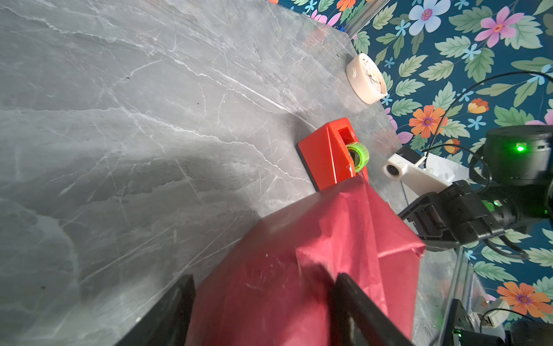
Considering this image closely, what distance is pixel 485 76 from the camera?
1.584ft

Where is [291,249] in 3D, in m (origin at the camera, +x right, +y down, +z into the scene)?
(0.013, 0.035, 0.098)

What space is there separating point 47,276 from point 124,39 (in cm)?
21.7

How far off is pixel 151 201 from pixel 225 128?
118mm

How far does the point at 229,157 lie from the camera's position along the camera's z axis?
235 mm

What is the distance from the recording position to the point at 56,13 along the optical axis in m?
0.181

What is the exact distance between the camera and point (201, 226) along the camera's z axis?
0.634ft

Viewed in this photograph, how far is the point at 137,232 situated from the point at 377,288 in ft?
0.584

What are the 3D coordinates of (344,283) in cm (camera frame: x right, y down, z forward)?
(3.5, 4.5, 8.5)

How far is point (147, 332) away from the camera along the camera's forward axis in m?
0.060

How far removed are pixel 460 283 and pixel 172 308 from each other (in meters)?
0.718

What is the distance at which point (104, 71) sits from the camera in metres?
0.188

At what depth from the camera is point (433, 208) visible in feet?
0.830

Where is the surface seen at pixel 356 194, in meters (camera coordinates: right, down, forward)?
(0.058, 0.012, 0.123)

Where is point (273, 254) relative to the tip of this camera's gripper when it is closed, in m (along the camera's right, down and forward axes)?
(0.005, -0.012, 0.008)

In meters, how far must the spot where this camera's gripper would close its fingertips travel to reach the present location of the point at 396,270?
0.077

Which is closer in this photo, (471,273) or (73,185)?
(73,185)

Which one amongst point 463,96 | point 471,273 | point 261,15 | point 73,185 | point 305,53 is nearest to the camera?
point 73,185

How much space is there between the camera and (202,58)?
0.261 m

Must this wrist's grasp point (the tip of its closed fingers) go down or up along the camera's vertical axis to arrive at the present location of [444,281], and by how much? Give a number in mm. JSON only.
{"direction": "down", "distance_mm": 187}

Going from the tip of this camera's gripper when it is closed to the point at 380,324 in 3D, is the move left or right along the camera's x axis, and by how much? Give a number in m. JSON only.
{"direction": "right", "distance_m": 0.039}

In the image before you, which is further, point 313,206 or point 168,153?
point 168,153

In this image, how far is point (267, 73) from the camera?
1.078 feet

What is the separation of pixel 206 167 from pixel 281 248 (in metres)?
0.143

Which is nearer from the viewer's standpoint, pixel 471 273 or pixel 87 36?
pixel 87 36

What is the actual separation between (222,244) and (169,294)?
0.406 feet

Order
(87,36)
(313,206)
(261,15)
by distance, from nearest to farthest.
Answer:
(313,206), (87,36), (261,15)
